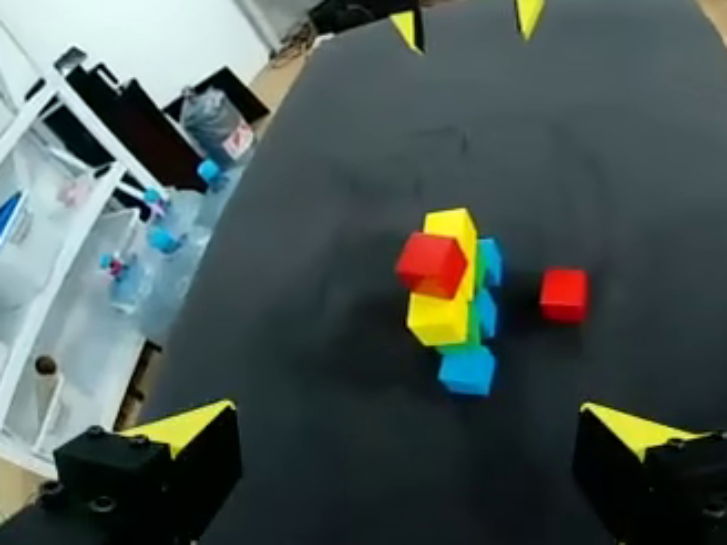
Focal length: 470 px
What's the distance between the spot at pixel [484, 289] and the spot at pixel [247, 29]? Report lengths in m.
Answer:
3.04 m
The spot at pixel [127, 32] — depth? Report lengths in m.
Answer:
2.04 m
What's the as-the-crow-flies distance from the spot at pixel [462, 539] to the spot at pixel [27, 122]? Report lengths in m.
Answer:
1.65 m
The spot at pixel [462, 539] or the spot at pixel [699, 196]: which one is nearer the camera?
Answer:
the spot at pixel [462, 539]
